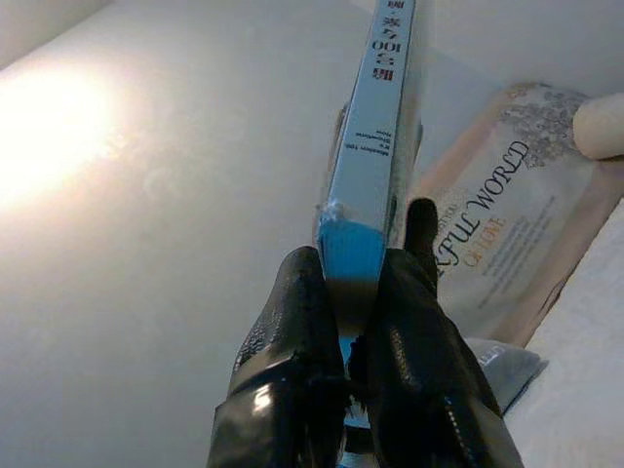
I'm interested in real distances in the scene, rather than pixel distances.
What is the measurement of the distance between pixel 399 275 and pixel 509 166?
1226 mm

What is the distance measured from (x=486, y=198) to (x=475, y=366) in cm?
115.9

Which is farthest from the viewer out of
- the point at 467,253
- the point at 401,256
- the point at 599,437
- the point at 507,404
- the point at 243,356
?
the point at 467,253

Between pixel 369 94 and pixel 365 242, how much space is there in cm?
5.0

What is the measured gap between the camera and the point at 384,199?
0.269 feet

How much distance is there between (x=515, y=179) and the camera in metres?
1.12

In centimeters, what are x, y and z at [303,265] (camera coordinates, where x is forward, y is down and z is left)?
(8.2, 0.7, 0.1)

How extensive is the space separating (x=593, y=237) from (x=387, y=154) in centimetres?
111.6

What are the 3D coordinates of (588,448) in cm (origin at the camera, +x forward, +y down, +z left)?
(50.8, 27.6, -36.0)

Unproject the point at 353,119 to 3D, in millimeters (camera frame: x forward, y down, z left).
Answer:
(98, -29, -11)

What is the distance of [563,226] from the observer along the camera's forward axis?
1.02 meters

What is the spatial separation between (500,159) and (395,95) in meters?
1.20

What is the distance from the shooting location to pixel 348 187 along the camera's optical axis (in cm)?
8.3

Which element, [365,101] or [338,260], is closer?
[338,260]

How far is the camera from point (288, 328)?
6.6 centimetres

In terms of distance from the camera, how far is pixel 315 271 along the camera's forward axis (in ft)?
0.26

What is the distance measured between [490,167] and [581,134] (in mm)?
252

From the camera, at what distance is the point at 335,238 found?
7.9 centimetres

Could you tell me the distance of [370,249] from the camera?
78 mm

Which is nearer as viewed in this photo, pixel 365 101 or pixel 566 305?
pixel 365 101

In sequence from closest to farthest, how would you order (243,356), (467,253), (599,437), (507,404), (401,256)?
(243,356) → (401,256) → (599,437) → (507,404) → (467,253)

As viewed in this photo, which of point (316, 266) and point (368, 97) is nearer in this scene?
point (316, 266)

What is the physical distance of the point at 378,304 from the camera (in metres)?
0.08
